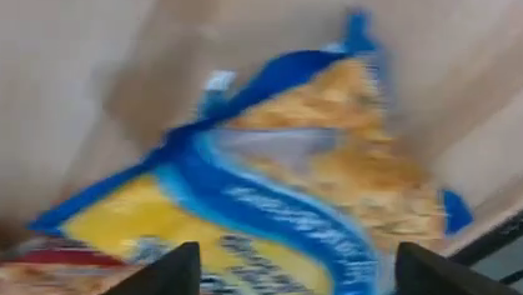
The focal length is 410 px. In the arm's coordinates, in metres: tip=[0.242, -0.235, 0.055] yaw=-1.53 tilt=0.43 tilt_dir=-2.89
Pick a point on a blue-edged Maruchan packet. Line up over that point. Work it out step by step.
Blue-edged Maruchan packet: pixel (282, 183)
Going straight down, the gripper lands at: (289, 199)
Offset right in the picture: about -0.003 m
Offset up in the picture: about 0.006 m
Picture right, in the arm's axes = (cos(yaw), sin(yaw)) = (cos(-1.53), sin(-1.53)) = (0.041, -0.999)
Picture up, in the arm's axes = (-sin(yaw), cos(yaw)) = (0.999, 0.041)
Move = offset right * picture right + offset up * picture up = -0.003 * (0.041, -0.999) + 0.006 * (0.999, 0.041) = (0.006, 0.003) m
New position = tip + move = (0.242, -0.235) + (0.006, 0.003) = (0.248, -0.232) m
Length of the move = sqrt(0.006^2 + 0.003^2) = 0.007 m
Lined up already (within 0.02 m)? 0.007 < 0.02, so yes
